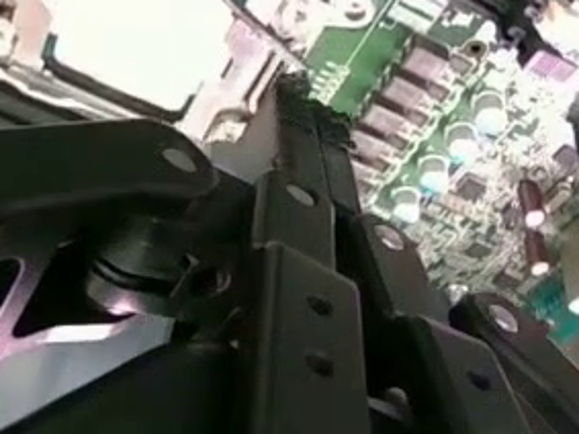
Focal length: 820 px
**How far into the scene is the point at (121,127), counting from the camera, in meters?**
0.110m

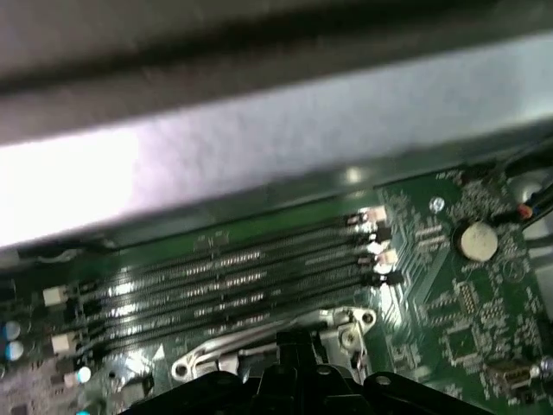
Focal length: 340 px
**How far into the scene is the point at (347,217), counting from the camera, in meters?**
0.173m

